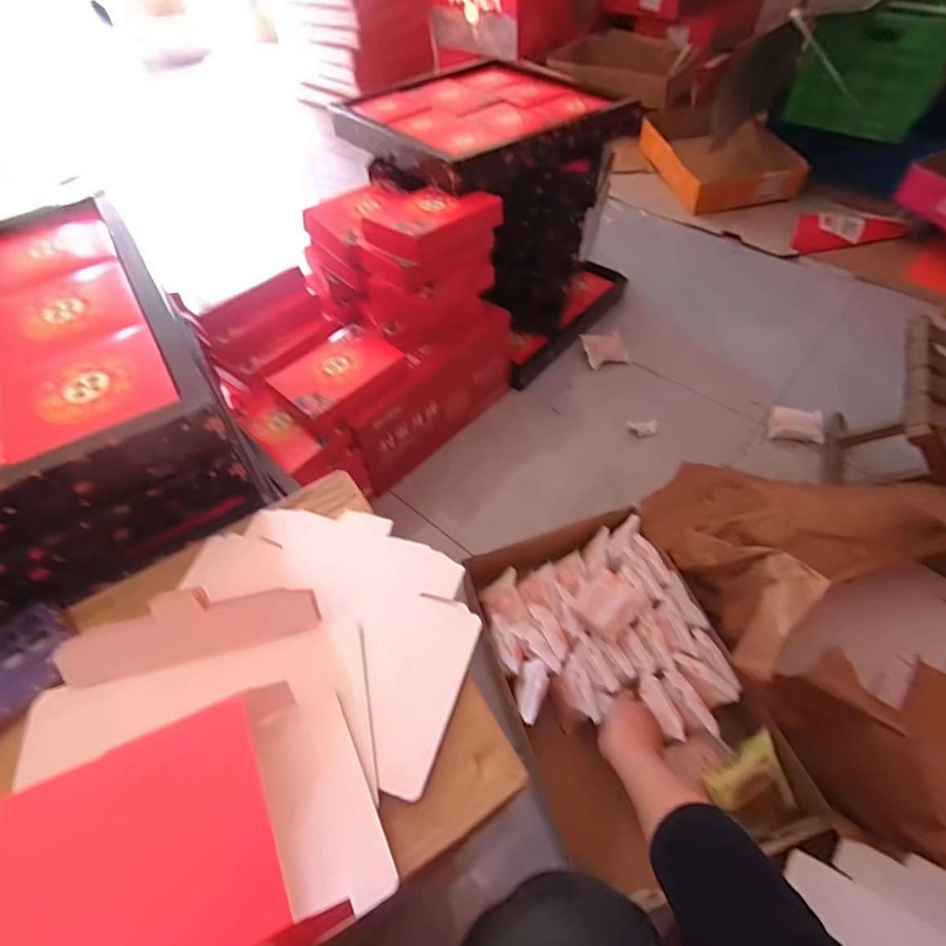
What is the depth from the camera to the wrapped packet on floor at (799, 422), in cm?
99.9
